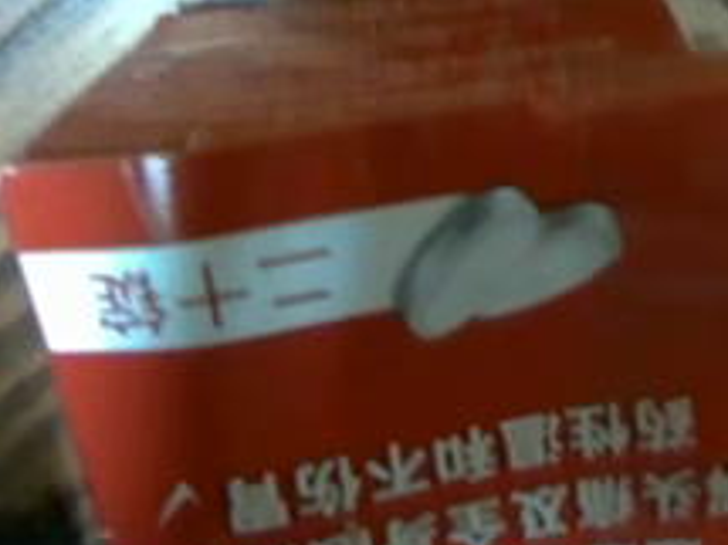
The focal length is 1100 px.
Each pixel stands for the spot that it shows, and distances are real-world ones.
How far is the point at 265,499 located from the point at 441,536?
10 mm

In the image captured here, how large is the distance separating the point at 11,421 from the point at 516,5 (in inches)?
2.24

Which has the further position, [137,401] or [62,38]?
[62,38]

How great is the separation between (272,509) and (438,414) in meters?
0.011

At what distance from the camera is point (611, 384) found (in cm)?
6.2

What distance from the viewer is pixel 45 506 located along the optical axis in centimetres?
10.3

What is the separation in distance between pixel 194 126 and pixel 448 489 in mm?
25

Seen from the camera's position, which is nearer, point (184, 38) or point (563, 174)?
point (563, 174)

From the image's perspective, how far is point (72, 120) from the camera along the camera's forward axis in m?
0.065

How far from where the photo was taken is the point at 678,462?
6.4cm

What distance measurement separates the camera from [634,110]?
0.056 m

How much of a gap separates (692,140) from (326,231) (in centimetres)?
2.0

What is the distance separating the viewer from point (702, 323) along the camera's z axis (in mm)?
60

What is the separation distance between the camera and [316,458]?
6.5 cm

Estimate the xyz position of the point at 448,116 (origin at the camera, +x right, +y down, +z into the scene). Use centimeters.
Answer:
(0.4, -0.8, 5.7)

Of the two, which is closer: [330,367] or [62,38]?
[330,367]

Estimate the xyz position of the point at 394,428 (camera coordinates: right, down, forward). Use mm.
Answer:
(2, 9, 64)

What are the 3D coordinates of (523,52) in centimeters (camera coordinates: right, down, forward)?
(0.9, -1.3, 6.4)

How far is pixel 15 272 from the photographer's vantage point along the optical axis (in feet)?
0.314

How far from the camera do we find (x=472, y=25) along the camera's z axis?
0.071m

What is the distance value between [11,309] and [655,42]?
6.0 centimetres
